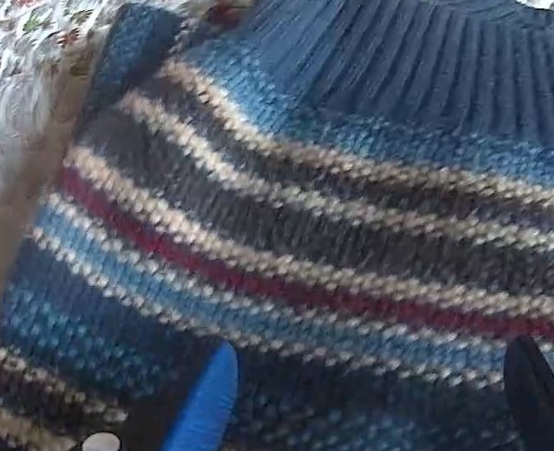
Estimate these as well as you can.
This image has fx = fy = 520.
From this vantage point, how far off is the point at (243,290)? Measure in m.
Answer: Estimated at 0.162 m.
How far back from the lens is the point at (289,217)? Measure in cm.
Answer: 17.2 cm, roughly.
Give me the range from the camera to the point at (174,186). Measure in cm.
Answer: It's roughly 16.8 cm from the lens.
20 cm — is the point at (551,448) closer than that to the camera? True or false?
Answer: true
